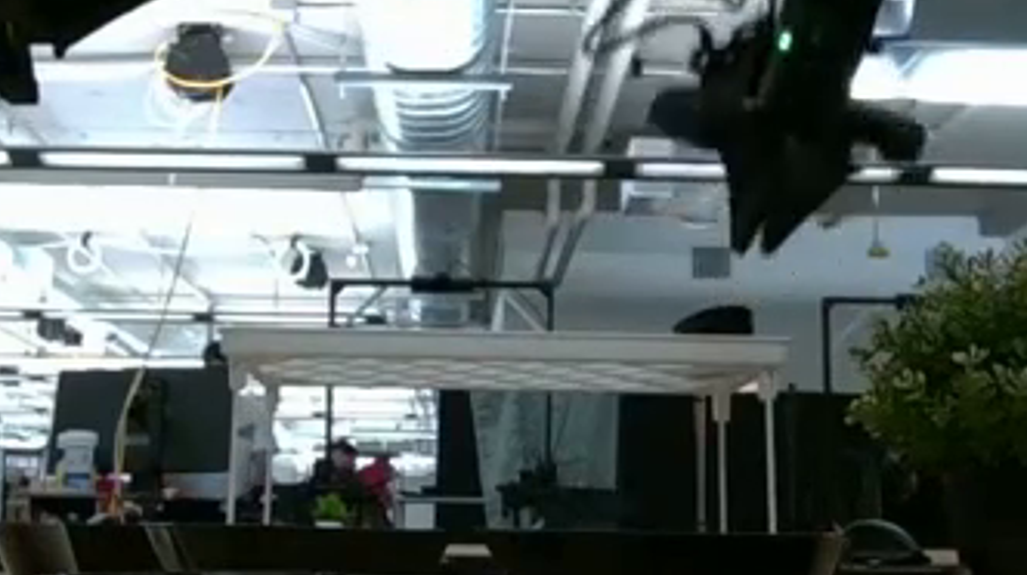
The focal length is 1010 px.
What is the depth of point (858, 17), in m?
0.59
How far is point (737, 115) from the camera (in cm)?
58.4
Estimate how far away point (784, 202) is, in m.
0.67
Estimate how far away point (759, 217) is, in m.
0.65
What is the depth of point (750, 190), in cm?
64.2
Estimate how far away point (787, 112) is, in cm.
61.0
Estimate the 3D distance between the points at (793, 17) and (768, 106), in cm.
5.1
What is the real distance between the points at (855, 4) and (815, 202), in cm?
12.2
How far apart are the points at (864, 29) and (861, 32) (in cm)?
0.2
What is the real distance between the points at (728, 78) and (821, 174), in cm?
8.6
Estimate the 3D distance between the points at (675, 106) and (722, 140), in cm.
3.6
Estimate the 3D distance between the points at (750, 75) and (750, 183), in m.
0.07
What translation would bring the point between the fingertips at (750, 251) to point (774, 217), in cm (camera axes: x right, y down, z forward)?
1.5, -2.2, -0.7
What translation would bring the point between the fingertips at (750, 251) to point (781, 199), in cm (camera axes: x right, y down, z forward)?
1.7, -3.3, -1.0
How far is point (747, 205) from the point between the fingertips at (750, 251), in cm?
4.5
